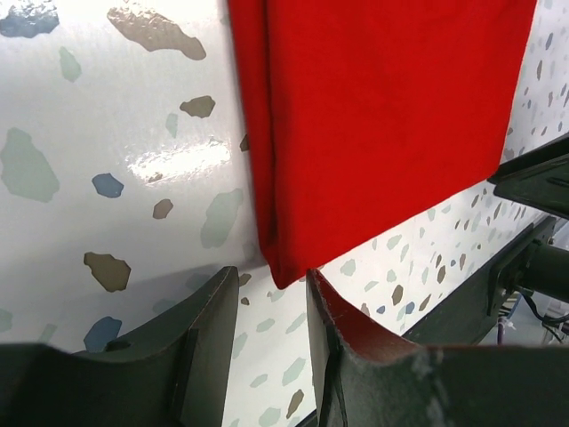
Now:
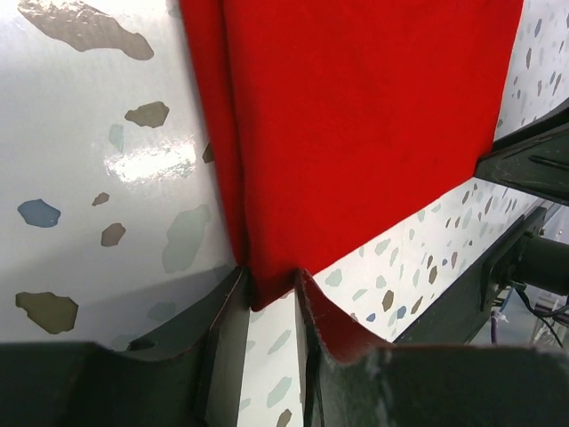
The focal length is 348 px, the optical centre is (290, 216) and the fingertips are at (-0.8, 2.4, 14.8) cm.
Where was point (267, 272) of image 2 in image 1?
[291, 253]
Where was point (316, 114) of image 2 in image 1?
[340, 113]
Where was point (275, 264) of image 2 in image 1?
[298, 247]
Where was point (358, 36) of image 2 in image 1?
[379, 45]
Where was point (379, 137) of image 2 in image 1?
[394, 137]
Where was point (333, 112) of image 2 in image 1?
[355, 112]
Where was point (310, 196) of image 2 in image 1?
[331, 186]
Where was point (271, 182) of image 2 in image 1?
[298, 171]
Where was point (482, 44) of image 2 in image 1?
[493, 56]
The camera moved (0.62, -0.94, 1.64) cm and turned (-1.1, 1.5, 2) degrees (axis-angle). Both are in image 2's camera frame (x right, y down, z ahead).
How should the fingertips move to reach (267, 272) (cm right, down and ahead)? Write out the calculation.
In image 1: (291, 253)
Lens distortion: small
With the camera's turn undone = (291, 253) rotated by (1.1, -1.5, -2) degrees = (283, 246)
Shift in y = 246 - 272 = -26 px
Pixels from centre = 246 - 216 = 30 px
Depth = (focal length * move down - pixels from centre * move ahead) / shift = (348 * (-0.94) - 30 * 1.64) / (-26) = (-327.12 - 49.2) / (-26) = -376.32 / (-26) = 14.5 cm
Right of the camera = (x - centre x) * depth / focal length = (267 - 290) * 14.5 / 348 = -1.0 cm
Down from the camera = (y - centre y) * depth / focal length = (272 - 216) * 14.5 / 348 = 2.3 cm
Offset = (right, down, depth) - fingertips = (-1.0, 2.3, 14.5) - (-0.8, 2.4, 14.8) = (-0.2, -0.1, -0.3) cm
Between the fingers? yes
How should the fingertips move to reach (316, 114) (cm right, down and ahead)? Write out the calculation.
In image 1: (340, 113)
Lens distortion: small
With the camera's turn undone = (340, 113) rotated by (1.1, -1.5, -2) degrees = (327, 105)
Shift in x = 327 - 316 = 11 px
Pixels from centre = 327 - 290 = 37 px
Depth = (focal length * move right - pixels from centre * move ahead) / shift = (348 * 0.62 - 37 * 1.64) / 11 = (215.76 - 60.68) / 11 = 155.08 / 11 = 14.1 cm
Right of the camera = (x - centre x) * depth / focal length = (316 - 290) * 14.1 / 348 = 1.1 cm
Down from the camera = (y - centre y) * depth / focal length = (114 - 216) * 14.1 / 348 = -4.1 cm
Offset = (right, down, depth) - fingertips = (1.1, -4.1, 14.1) - (-0.8, 2.4, 14.8) = (1.9, -6.5, -0.7) cm
Between the fingers? no
